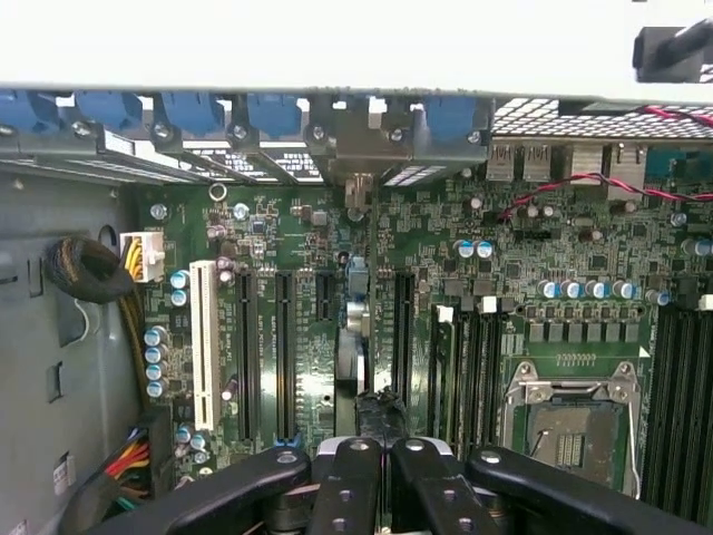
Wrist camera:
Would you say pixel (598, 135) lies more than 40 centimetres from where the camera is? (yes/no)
no
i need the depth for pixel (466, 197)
22.5 centimetres
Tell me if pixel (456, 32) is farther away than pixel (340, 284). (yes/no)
no
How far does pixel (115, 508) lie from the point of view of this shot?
19.9 centimetres
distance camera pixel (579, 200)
22.7 centimetres
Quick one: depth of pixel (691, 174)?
22.4 centimetres
